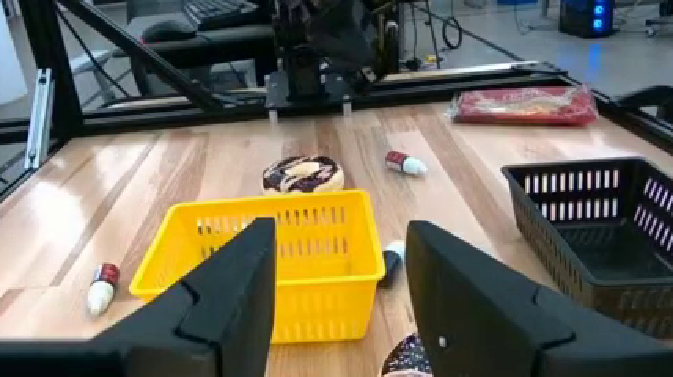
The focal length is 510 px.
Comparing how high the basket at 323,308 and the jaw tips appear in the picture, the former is lower.
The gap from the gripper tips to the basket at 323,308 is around 7.9 in.
